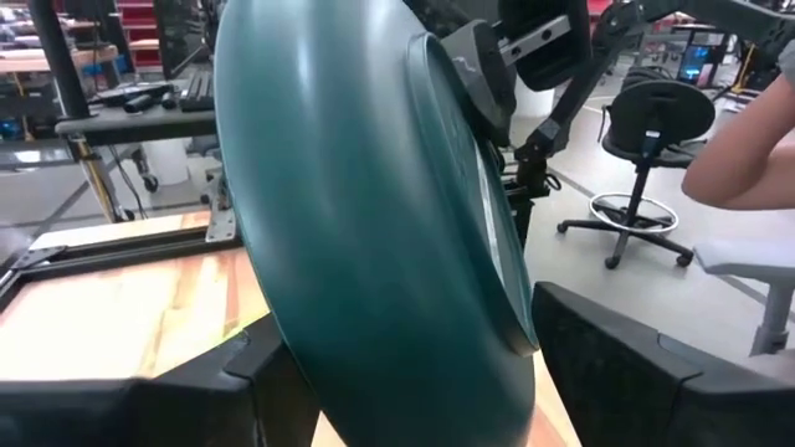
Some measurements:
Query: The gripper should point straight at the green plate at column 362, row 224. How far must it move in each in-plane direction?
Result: 1.7 centimeters left, 3.2 centimeters up
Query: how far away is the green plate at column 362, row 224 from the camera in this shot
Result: Approximately 6.9 centimeters
